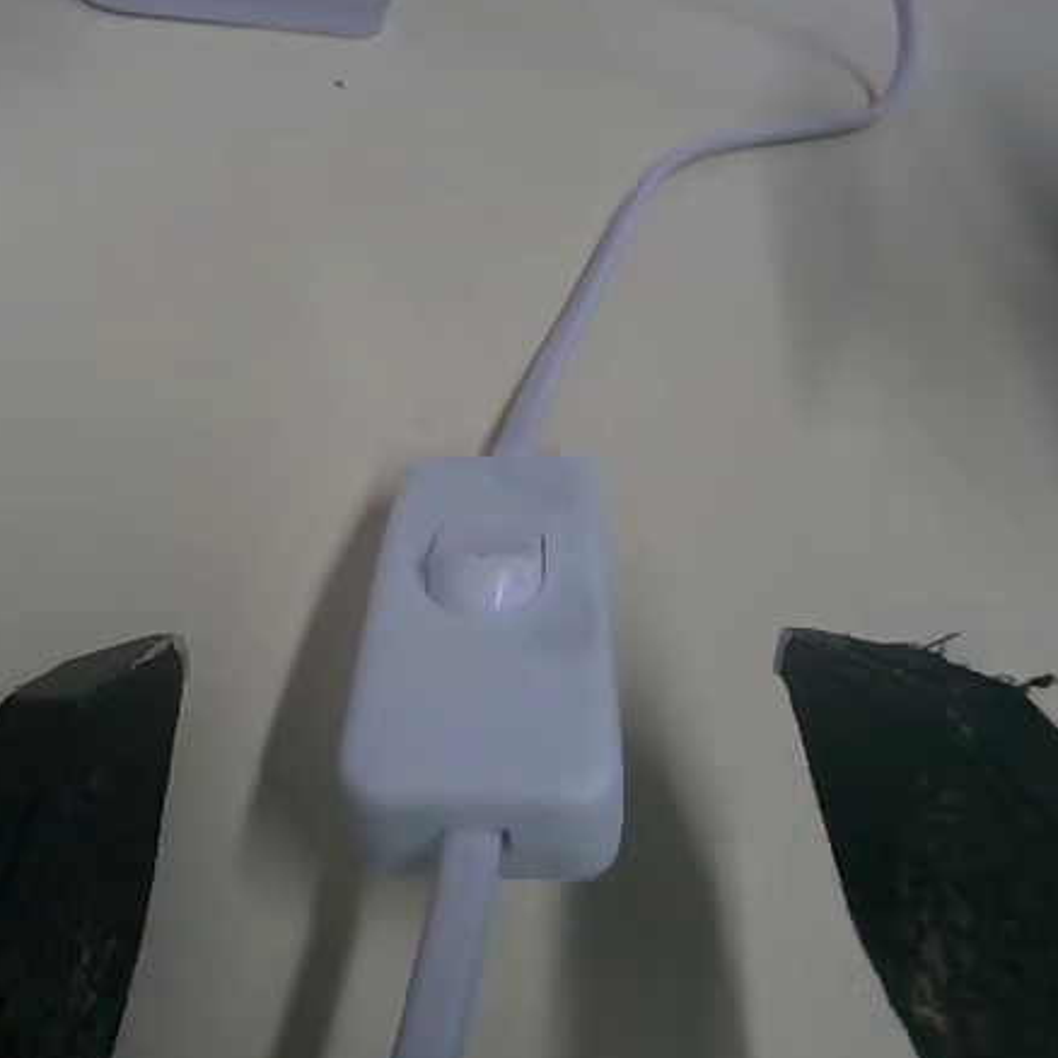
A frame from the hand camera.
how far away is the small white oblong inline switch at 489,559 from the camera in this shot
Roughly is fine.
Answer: Maybe 10cm.
